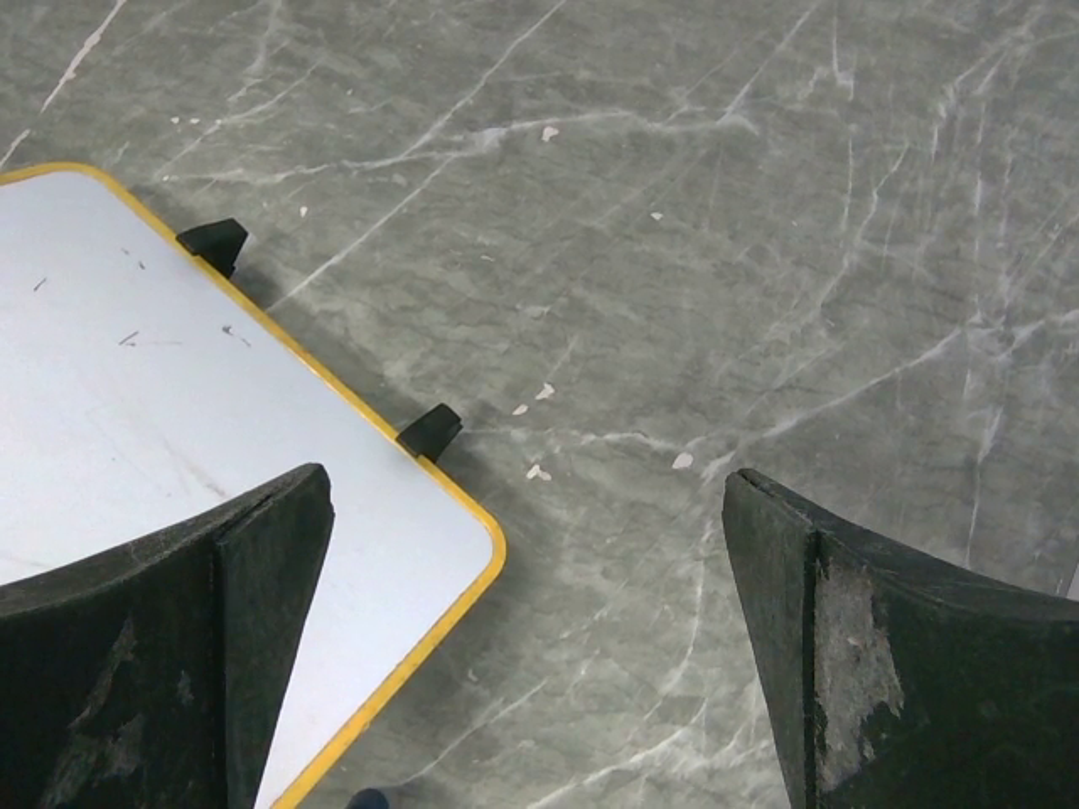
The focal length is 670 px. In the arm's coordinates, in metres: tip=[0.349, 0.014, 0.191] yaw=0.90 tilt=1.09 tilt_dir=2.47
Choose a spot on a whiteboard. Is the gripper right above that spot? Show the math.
Whiteboard: pixel (155, 396)
Spot straight below the gripper: (542, 509)
Gap right in the image ≈ -0.162 m
Gap up in the image ≈ 0.041 m
Image right, in the arm's axes = (cos(yaw), sin(yaw)) = (cos(0.90), sin(0.90)) = (0.622, 0.783)
Image up, in the arm's axes = (-sin(yaw), cos(yaw)) = (-0.783, 0.622)
Move = gap right · image right + gap up · image up = -0.162 · (0.622, 0.783) + 0.041 · (-0.783, 0.622) = (-0.133, -0.101) m
New position = tip + move = (0.349, 0.014) + (-0.133, -0.101) = (0.216, -0.087) m
Length of the move = √((-0.133)² + (-0.101)²) = 0.167 m
Lined up (within 0.02 m)? 0.167 ≥ 0.02, so no
